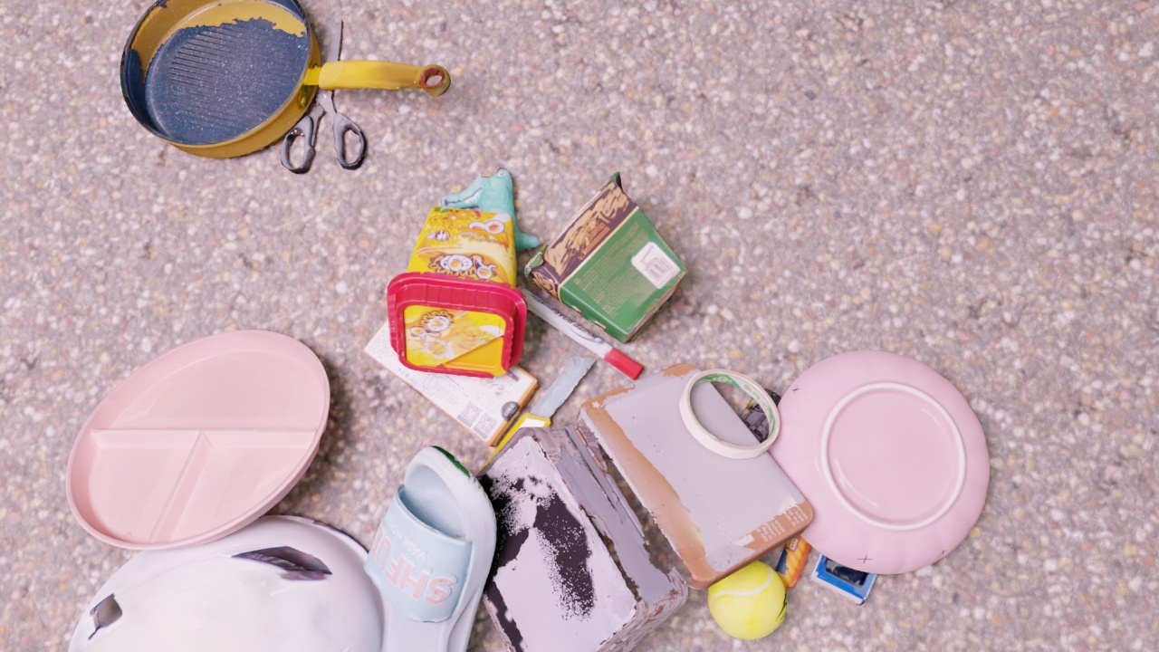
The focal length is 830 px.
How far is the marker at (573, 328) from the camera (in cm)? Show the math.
Edge pixels: (518, 289), (642, 371)
True size across the view: about 14.0 cm
Apparent size = sqrt((642 - 518)^2 + (371 - 289)^2) = 149 px
Distance = focal length * true size / apparent size = 830 * 14.0 / 149 = 78.0 cm
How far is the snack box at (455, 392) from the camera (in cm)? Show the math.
Edge pixels: (387, 322), (517, 416)
True size across the view: about 15.0 cm
Apparent size = sqrt((517 - 387)^2 + (416 - 322)^2) = 160 px
Distance = focal length * true size / apparent size = 830 * 15.0 / 160 = 77.8 cm
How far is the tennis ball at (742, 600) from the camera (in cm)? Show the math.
Edge pixels: (715, 621), (783, 583)
True size across the view: about 6.6 cm
Apparent size = sqrt((783 - 715)^2 + (621 - 583)^2) = 78 px
Distance = focal length * true size / apparent size = 830 * 6.6 / 78 = 70.2 cm
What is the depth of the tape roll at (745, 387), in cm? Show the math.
Edge pixels: (680, 416), (780, 416)
True size across the view: about 8.4 cm
Apparent size = 780 - 680 = 100 px
Distance = focal length * true size / apparent size = 830 * 8.4 / 100 = 69.7 cm
